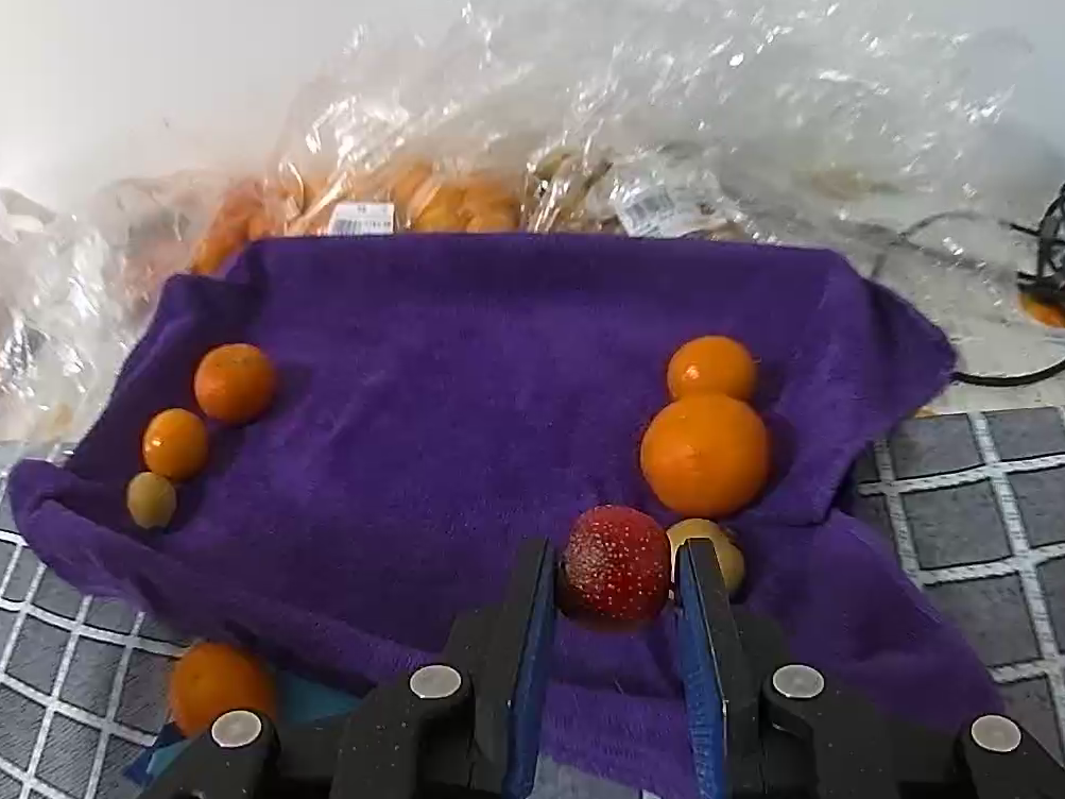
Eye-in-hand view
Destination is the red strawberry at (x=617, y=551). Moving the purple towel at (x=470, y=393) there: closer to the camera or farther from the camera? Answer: Closer
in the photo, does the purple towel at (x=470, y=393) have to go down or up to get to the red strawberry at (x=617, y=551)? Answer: Down
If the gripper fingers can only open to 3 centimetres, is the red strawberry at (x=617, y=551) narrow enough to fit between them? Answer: Yes
